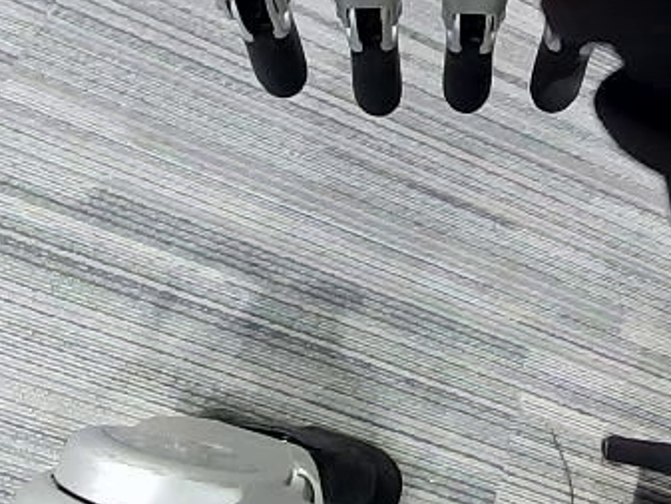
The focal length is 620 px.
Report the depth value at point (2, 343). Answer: 22.7 in
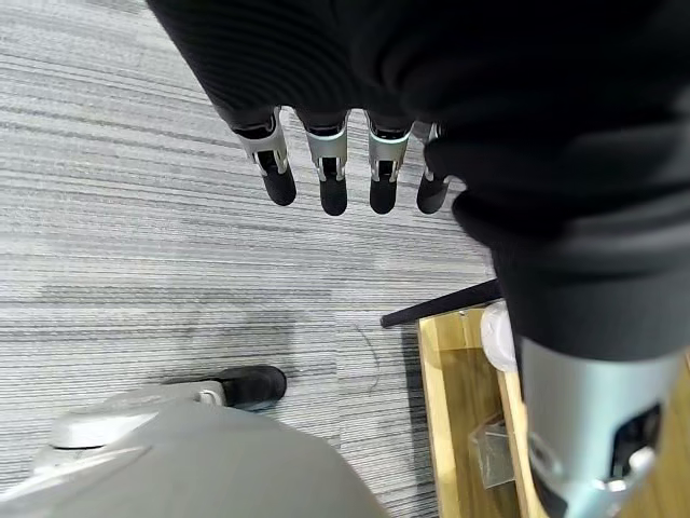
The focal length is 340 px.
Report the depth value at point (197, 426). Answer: 7.8 in
